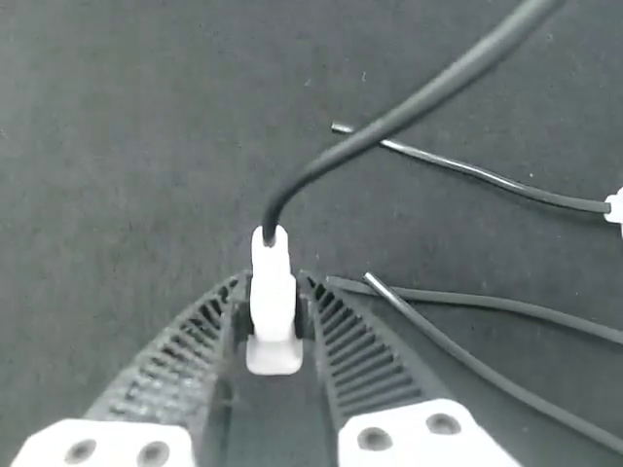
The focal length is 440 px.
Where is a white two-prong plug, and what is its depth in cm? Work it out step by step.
Position in the image: (274, 303)
Opposite edges: (250, 300), (296, 300)
Apparent span = 296 − 250 = 46 px
True span ≈ 1.3 cm
Depth = focal length × true span / apparent span = 440 × 1.3 / 46 = 12.4 cm
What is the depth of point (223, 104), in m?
0.252
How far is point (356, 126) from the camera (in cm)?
23.2
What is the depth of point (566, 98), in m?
0.220
